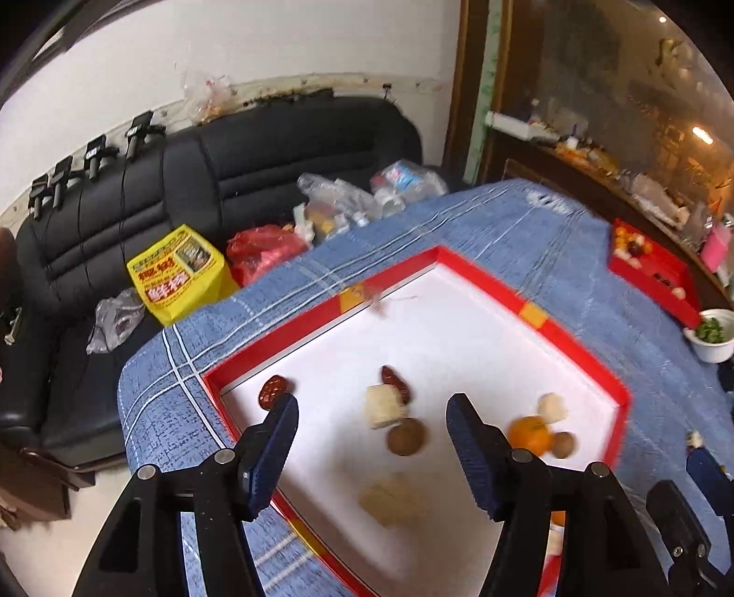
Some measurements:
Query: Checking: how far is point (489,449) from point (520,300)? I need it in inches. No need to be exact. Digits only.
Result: 8
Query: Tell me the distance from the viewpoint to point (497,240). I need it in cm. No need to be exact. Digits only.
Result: 37
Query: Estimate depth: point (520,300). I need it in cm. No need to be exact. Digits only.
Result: 25
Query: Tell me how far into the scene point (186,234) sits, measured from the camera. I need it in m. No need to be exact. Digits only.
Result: 0.70
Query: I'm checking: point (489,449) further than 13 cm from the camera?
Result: No.
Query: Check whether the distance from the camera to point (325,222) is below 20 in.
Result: No.
